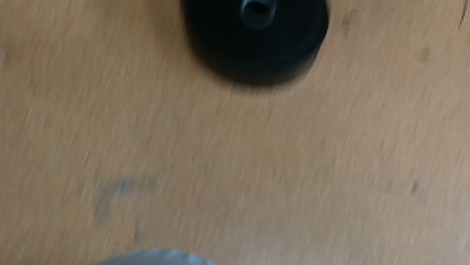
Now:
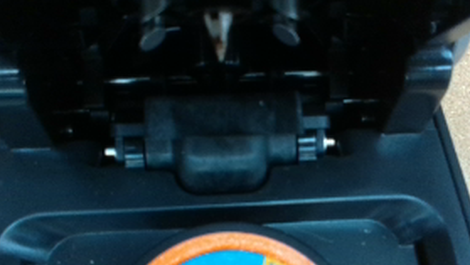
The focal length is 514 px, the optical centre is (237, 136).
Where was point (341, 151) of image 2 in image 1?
out of view
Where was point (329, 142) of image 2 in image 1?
out of view
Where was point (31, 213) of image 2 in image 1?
out of view
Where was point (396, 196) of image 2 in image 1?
out of view
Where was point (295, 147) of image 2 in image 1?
out of view
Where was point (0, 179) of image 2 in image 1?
out of view
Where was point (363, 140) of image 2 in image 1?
out of view
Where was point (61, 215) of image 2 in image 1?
out of view
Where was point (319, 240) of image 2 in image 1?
out of view
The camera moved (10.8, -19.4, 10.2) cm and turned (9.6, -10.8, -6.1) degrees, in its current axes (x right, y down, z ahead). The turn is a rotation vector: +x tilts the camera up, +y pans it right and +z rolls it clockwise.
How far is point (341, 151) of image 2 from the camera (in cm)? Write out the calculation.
In image 1: out of view, so can't triangulate
Estimated depth: about 13.3 cm
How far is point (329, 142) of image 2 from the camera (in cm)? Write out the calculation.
In image 1: out of view, so can't triangulate
Estimated depth: about 13.5 cm
